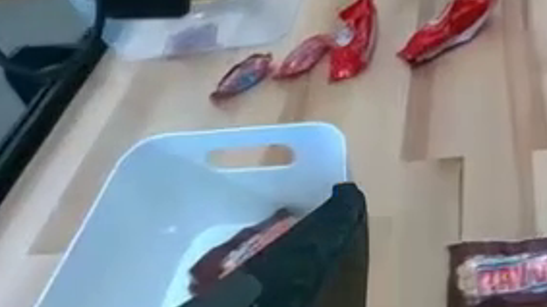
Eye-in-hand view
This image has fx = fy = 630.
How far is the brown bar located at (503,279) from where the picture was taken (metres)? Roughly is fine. 0.30 metres, roughly.
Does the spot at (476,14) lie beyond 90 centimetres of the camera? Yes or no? no
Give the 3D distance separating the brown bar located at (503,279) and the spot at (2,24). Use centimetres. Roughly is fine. Best guess: 295 centimetres.
